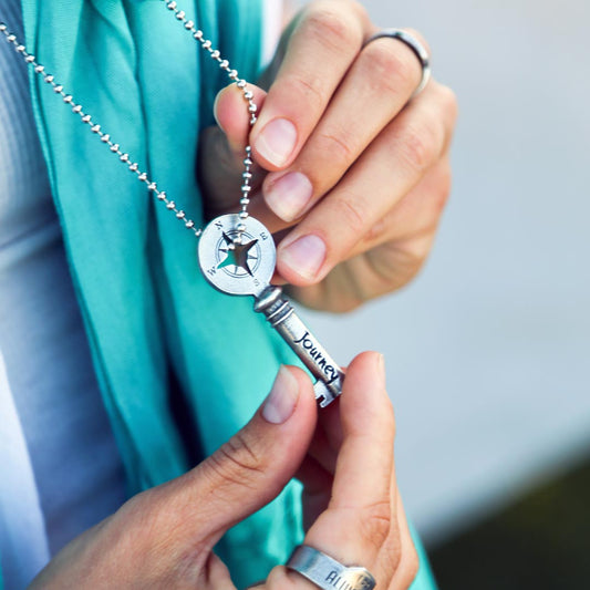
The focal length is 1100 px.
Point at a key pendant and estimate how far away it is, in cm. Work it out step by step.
Position in the image: (269, 298)
Endpoints: (214, 220), (338, 395)
Size in pixels = √((338 - 214)² + (395 - 220)²) = 214 px
True size ≈ 4.6 cm
Distance = focal length × true size / size in pixels = 1100 × 4.6 / 214 = 23.6 cm
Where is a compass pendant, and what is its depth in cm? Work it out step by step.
Position in the image: (237, 256)
Endpoints: (210, 223), (264, 288)
Size in pixels = √((264 - 210)² + (288 - 223)²) = 85 px
True size ≈ 1.8 cm
Distance = focal length × true size / size in pixels = 1100 × 1.8 / 85 = 23.3 cm
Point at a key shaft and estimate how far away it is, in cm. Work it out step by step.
Position in the image: (301, 343)
Endpoints: (264, 290), (338, 395)
Size in pixels = √((338 - 264)² + (395 - 290)²) = 128 px
True size ≈ 2.7 cm
Distance = focal length × true size / size in pixels = 1100 × 2.7 / 128 = 23.2 cm
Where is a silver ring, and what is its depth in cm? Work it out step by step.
Position in the image: (414, 48)
Endpoints: (389, 29), (430, 78)
Size in pixels = √((430 - 389)² + (78 - 29)²) = 64 px
True size ≈ 1.5 cm
Distance = focal length × true size / size in pixels = 1100 × 1.5 / 64 = 25.8 cm
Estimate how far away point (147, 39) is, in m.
0.244
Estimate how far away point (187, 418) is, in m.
0.282
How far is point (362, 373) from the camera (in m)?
0.226
